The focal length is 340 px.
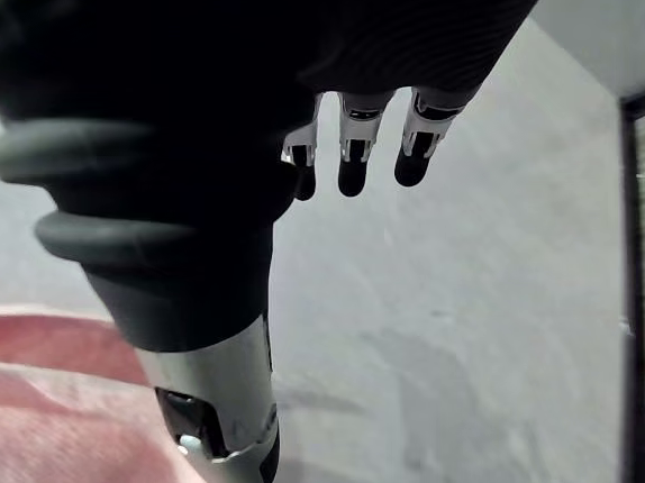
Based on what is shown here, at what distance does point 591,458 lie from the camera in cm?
51.0

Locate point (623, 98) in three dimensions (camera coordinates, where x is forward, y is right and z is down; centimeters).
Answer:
(71.5, 60.1, -28.6)

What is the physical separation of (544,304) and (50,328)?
2.037ft

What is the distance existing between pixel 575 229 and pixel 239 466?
2.403ft

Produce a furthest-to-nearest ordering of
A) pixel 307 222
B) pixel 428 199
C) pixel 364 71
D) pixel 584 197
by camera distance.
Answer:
pixel 584 197 → pixel 428 199 → pixel 307 222 → pixel 364 71

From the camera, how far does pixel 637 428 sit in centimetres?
54.6

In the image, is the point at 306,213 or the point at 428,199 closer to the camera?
the point at 306,213

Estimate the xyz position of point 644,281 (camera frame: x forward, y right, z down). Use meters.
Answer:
(0.622, 0.570, 0.071)

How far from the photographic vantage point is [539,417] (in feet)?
1.561

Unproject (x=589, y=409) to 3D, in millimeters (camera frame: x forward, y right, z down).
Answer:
(533, 415, 262)

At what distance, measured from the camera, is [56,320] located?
0.803 ft

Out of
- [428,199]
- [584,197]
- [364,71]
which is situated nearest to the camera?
[364,71]

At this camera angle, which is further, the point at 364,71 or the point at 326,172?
the point at 326,172

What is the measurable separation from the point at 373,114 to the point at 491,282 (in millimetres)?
432

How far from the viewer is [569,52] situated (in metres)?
0.644

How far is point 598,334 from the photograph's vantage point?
0.591 meters

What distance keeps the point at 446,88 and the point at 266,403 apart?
86 millimetres

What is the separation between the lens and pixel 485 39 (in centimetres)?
6.6

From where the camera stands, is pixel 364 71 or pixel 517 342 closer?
pixel 364 71

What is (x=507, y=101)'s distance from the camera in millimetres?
622

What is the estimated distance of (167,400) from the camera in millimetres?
69

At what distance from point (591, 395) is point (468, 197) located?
37.6cm

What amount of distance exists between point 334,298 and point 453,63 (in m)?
0.313
